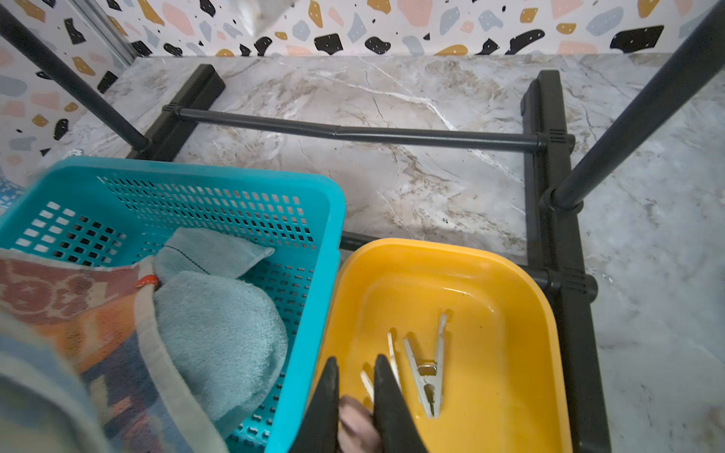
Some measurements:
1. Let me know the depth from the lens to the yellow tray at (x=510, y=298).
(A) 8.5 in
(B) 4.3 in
A
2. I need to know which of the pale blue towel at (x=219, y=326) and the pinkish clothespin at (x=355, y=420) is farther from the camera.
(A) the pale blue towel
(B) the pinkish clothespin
A
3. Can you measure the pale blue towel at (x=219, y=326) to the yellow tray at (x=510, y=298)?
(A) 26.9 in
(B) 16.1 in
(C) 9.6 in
C
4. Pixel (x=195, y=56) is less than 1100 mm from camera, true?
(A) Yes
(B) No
A
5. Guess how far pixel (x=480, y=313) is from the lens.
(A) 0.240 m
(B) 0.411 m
A
